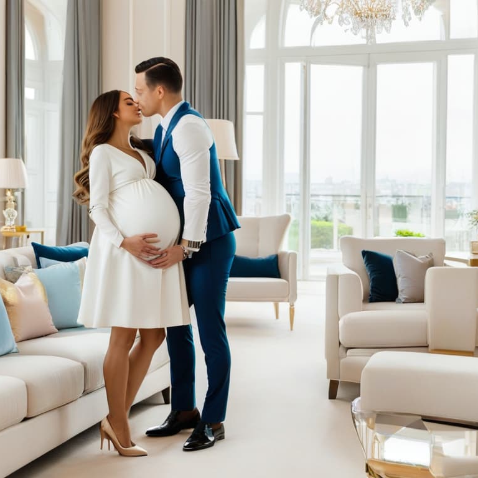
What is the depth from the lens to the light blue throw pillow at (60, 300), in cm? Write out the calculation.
Edges: (55, 264), (73, 328)
Real size across the view ≈ 32.1 cm
Size in pixels = sqrt((73 - 55)^2 + (328 - 264)^2) = 66 px
Focal length ≈ 700 px
Depth = focal length * real size / size in pixels = 700 * 32.1 / 66 = 340.5 cm
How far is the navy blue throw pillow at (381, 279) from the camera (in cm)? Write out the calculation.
Edges: (376, 251), (384, 302)
Real size across the view ≈ 31.8 cm
Size in pixels = sqrt((384 - 376)^2 + (302 - 251)^2) = 52 px
Depth = focal length * real size / size in pixels = 700 * 31.8 / 52 = 428.1 cm
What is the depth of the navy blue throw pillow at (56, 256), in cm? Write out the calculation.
Edges: (33, 251), (88, 252)
Real size across the view ≈ 28.2 cm
Size in pixels = sqrt((88 - 33)^2 + (252 - 251)^2) = 55 px
Depth = focal length * real size / size in pixels = 700 * 28.2 / 55 = 358.9 cm
